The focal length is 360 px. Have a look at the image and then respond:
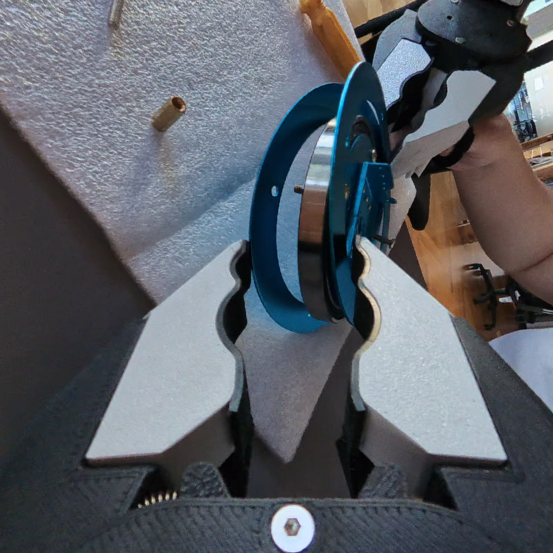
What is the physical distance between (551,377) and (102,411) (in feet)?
1.188

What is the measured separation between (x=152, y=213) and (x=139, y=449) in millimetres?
93

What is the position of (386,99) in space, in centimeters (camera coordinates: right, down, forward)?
(6.5, -10.3, 20.7)

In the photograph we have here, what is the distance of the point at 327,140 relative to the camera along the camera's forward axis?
0.133 metres

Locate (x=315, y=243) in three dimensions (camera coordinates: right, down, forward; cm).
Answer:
(1.4, -1.1, 12.6)

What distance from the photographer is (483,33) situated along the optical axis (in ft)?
0.733

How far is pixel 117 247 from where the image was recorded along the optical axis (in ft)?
0.418

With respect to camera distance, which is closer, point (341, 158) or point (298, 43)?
point (341, 158)

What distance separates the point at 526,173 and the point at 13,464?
0.453m

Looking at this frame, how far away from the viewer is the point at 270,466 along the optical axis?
0.160 m

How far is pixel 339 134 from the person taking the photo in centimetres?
13.0

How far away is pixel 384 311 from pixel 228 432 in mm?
48

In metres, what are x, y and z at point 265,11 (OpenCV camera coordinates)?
(-0.005, -0.159, 0.220)

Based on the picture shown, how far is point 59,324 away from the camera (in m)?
0.112

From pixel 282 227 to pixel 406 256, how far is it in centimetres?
18.3

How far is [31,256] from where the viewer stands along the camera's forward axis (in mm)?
110

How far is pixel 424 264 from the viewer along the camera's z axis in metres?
2.505

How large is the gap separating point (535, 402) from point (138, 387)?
0.080 m

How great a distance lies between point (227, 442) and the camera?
74 mm
